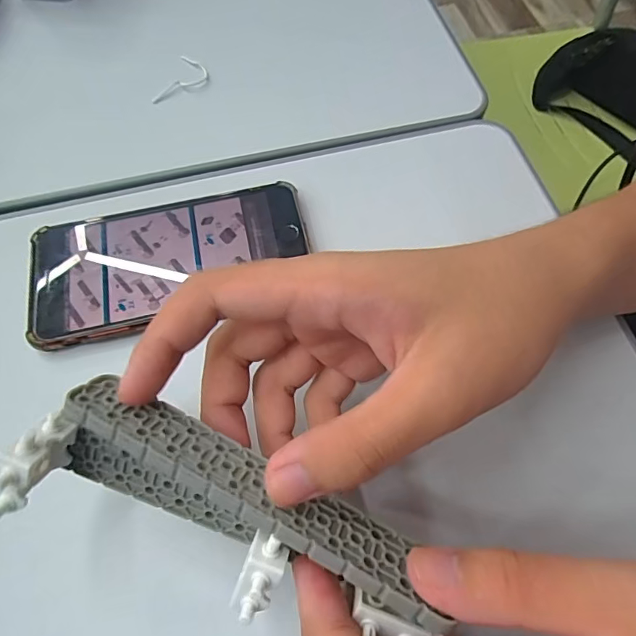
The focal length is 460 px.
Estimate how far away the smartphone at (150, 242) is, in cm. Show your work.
Opposite edges: (28, 293), (308, 240)
Physical size across the view ≈ 16.6 cm
Size in the image = sqrt((308 - 28)^2 + (293 - 240)^2) = 285 px
Distance from the camera = focal length * physical size / size in the image = 460 * 16.6 / 285 = 26.8 cm
